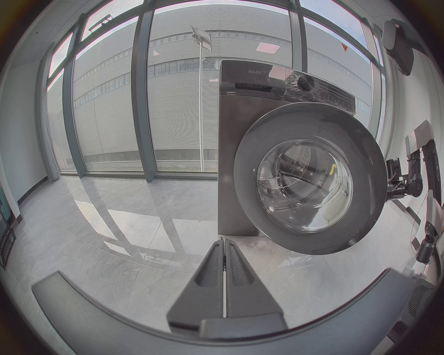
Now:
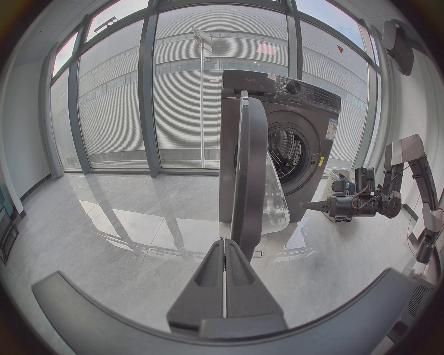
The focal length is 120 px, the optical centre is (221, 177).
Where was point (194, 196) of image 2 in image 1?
[191, 203]
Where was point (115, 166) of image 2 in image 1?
[110, 169]
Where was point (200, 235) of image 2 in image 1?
[197, 249]
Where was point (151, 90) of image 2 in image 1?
[146, 89]
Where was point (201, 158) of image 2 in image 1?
[200, 158]
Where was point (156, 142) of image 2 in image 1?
[151, 144]
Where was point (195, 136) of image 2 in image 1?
[194, 137]
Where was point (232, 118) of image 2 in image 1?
[233, 118]
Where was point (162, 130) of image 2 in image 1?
[158, 131]
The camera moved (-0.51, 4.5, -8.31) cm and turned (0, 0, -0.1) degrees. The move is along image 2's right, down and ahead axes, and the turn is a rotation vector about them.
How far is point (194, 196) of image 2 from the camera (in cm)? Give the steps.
Same point in image 1: (191, 203)
Lens distortion: small
With the camera's turn undone = (191, 203) rotated by (0, 0, 0.1) degrees = (191, 203)
Disparity in y = 203 - 196 = 7 px, too small to triangulate
Estimated depth ≈ 101.8 cm
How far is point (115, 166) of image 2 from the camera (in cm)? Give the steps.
Same point in image 1: (110, 169)
Lens distortion: too large to triangulate
Estimated depth ≈ 136.3 cm
